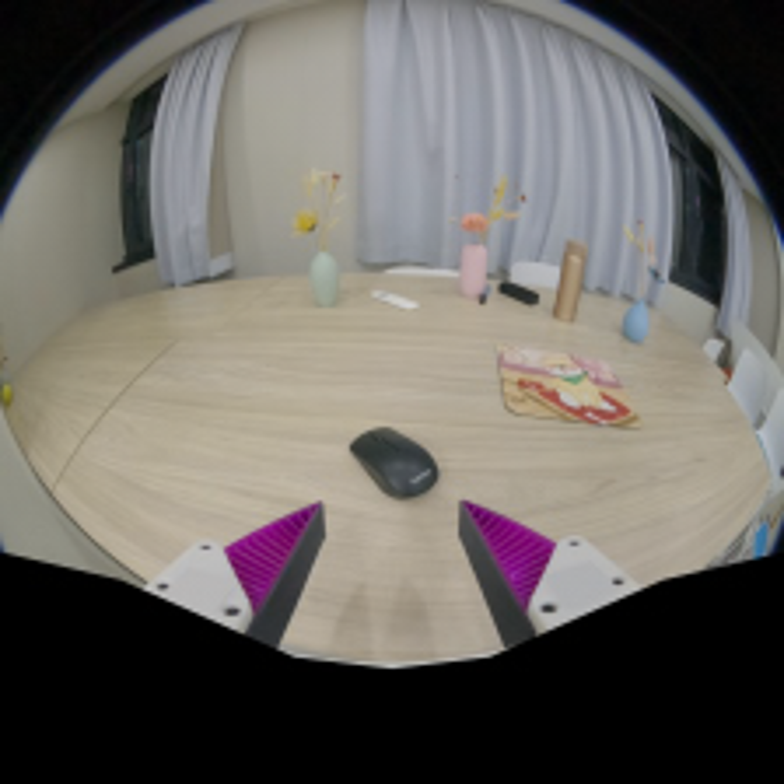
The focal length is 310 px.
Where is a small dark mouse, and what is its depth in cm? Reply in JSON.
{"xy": [397, 463], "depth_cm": 30.2}
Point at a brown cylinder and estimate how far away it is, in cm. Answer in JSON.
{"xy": [572, 267], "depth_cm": 61.1}
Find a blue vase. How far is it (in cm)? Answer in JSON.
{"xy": [635, 323], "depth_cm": 59.6}
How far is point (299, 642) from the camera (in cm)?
17.3
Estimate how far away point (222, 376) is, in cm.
47.8
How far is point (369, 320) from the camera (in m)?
0.657
